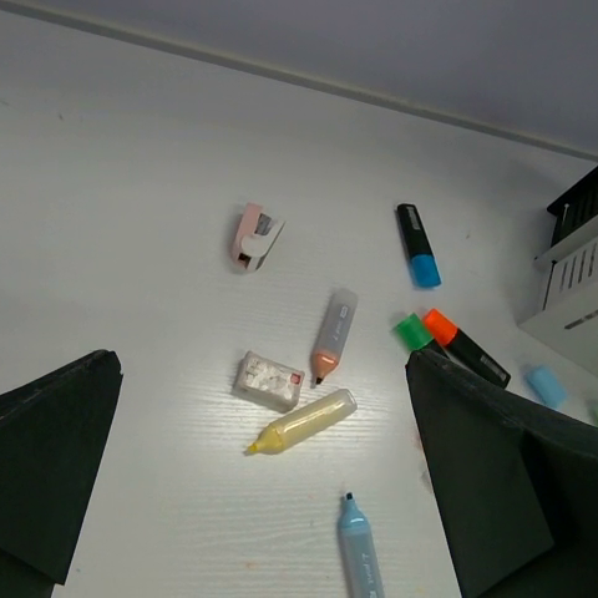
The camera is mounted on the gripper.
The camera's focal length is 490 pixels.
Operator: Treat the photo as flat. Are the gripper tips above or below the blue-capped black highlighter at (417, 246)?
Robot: below
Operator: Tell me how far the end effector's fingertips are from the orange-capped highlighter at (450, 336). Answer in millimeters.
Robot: 375 mm
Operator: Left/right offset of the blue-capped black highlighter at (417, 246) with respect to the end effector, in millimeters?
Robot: 154 mm right
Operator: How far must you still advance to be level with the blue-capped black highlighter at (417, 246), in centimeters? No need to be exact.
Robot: 30 cm
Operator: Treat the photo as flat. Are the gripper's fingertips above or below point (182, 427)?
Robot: above
